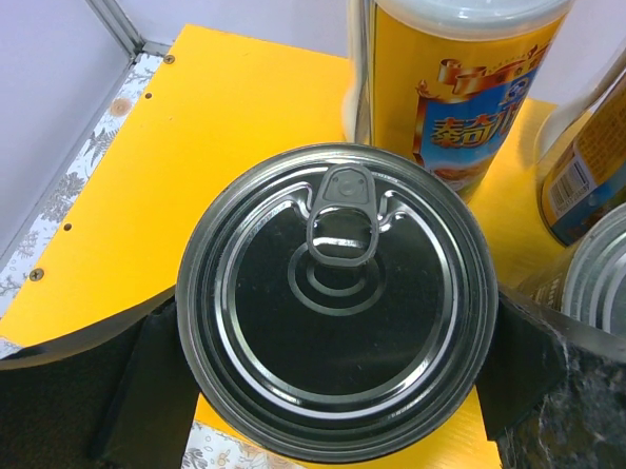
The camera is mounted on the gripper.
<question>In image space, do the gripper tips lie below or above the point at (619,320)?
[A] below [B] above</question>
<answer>[B]</answer>
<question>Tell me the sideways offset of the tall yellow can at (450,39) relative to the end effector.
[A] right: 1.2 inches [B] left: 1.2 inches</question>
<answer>[A]</answer>
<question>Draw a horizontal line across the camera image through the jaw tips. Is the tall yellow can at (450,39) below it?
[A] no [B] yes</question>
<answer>[A]</answer>
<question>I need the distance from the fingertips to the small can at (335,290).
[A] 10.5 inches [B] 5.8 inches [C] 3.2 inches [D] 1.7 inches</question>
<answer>[D]</answer>
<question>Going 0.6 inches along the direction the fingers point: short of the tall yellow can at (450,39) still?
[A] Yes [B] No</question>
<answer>[A]</answer>
